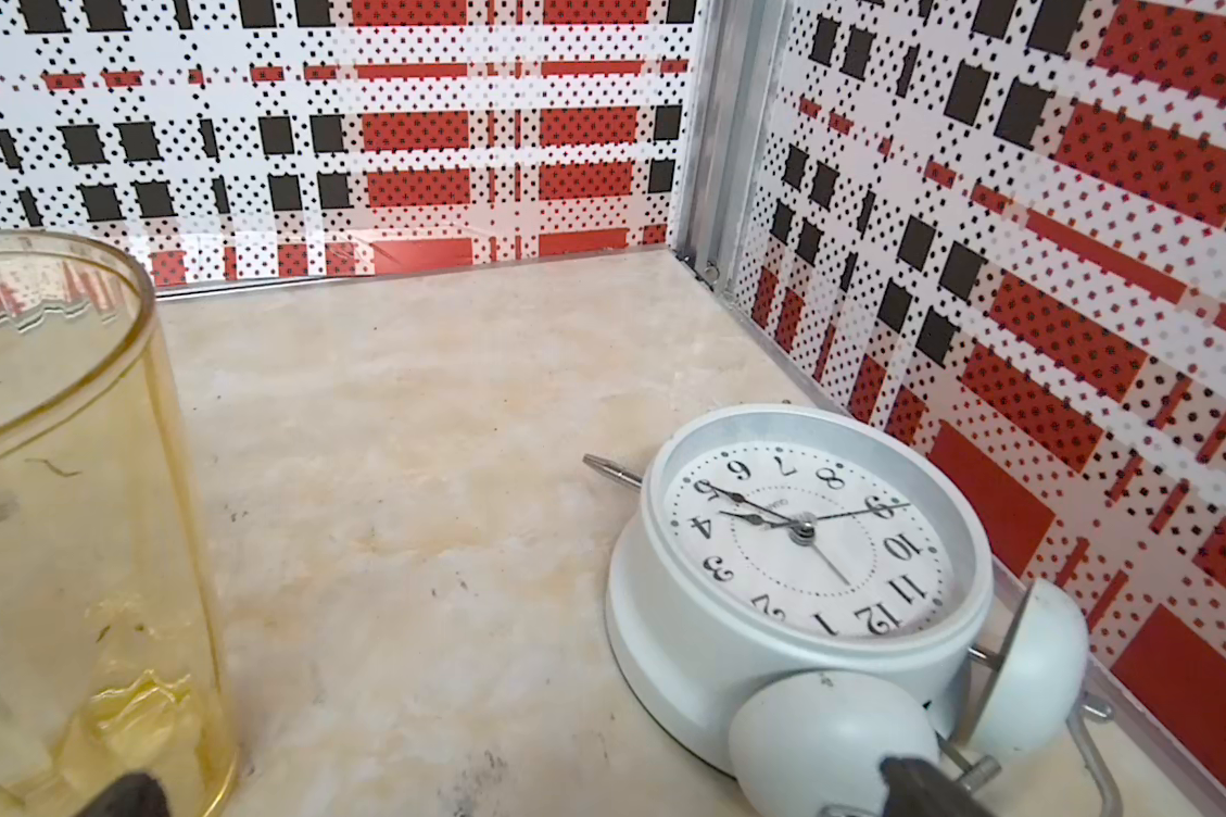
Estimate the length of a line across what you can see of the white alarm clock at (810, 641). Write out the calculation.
True size ~ 11.4 cm
Edge pixels: (698, 755), (958, 491)
Size in the image = sqrt((958 - 698)**2 + (755 - 491)**2) = 371 px
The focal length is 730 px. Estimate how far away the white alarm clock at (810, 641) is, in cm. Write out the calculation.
Distance from the camera = focal length * true size / size in the image = 730 * 11.4 / 371 = 22.4 cm
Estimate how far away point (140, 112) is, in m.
0.431
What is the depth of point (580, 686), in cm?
24.5
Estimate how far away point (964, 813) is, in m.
0.083
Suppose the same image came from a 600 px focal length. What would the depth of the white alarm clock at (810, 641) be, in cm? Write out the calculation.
Distance from the camera = focal length * true size / size in the image = 600 * 11.4 / 371 = 18.4 cm
